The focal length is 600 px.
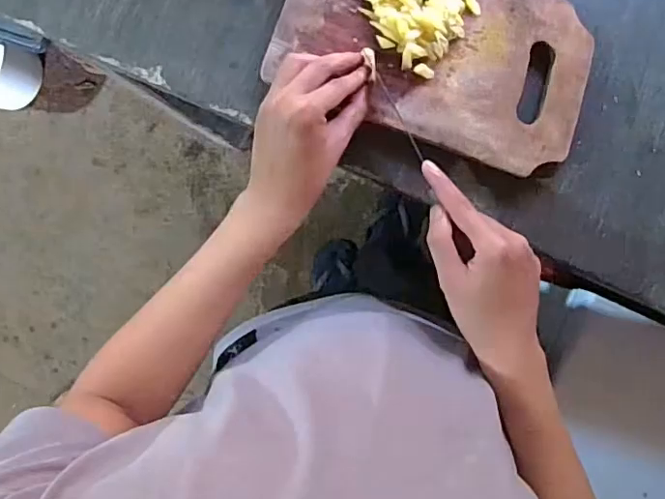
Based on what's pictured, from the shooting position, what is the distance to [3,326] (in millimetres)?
1539

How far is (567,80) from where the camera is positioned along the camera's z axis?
508 millimetres

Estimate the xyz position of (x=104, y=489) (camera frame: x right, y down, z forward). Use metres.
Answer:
(-0.109, 0.125, 0.266)

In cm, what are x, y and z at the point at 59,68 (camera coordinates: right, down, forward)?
(-74.0, -47.6, 143.4)

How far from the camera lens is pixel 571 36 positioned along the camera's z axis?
0.502 m

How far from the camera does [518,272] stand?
1.458 feet

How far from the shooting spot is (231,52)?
536mm

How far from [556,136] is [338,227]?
3.027ft

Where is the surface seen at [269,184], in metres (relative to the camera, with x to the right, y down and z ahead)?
(-0.051, -0.052, 0.477)

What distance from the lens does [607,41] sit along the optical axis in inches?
20.41

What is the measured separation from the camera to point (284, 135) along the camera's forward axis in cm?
46.0

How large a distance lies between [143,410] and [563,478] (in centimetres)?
34.9

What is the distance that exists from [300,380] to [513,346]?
16.6cm

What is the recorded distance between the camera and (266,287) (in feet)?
4.790

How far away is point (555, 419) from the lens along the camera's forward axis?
1.468 feet
